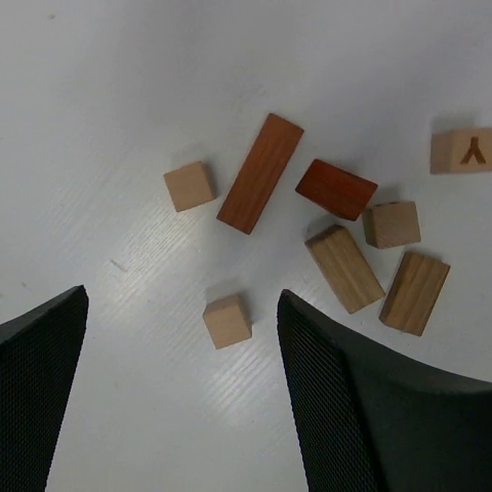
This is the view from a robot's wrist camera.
Q1. real length of the tan block located at (334, 250)? (in cm)
A1. It's about 6.1 centimeters long.

Q2. the depth at the tan block located at (334, 250)? (in cm)
A2. It's 28.8 centimeters away.

Q3. If I'm looking through this camera, how far away is the tan cube located at (464, 149)? (in cm)
A3. Roughly 26.8 centimeters.

Q4. Would you mind estimating how wide the tan block located at (334, 250) is? (in cm)
A4. Looks like 3.0 centimeters.

Q5. open gripper how much for the small cube located at (228, 322)? (in cm)
A5. 3.1 centimeters

Q6. distance the small cube located at (228, 322) and the tan block located at (334, 250)
(in cm)
A6. Looks like 9.5 centimeters.

